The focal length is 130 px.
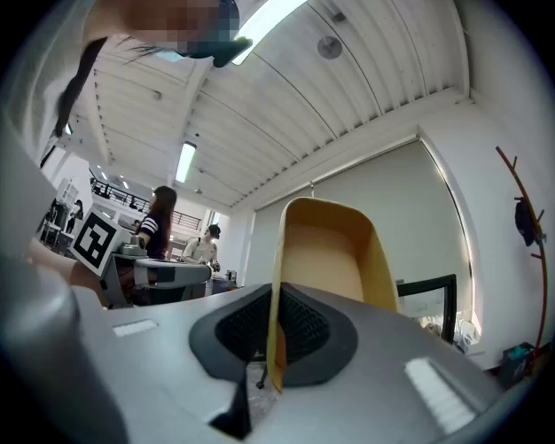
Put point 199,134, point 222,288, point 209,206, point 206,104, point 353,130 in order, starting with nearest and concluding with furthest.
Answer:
point 206,104 → point 353,130 → point 199,134 → point 222,288 → point 209,206

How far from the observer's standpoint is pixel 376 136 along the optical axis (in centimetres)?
131.8

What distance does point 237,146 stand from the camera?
1969mm

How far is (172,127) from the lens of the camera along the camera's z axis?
1.484 m

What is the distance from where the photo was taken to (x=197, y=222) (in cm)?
783.1

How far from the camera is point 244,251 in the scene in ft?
9.842

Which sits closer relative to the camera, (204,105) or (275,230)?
(204,105)

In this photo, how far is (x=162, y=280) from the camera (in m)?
0.122

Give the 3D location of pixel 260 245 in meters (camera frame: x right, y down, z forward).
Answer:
(-0.367, 0.489, 2.814)

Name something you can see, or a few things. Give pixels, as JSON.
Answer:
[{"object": "container", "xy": [330, 253]}]

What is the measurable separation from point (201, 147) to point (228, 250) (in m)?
2.557

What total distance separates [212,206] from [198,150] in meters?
1.886

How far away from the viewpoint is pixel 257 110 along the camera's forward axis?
4.613 feet

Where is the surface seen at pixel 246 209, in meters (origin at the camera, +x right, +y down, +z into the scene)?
(-0.827, -0.325, 3.467)

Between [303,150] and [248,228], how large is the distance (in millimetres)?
2108

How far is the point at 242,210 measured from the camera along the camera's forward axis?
358.9 centimetres

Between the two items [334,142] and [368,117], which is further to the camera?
[334,142]

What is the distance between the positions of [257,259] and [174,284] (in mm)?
2695
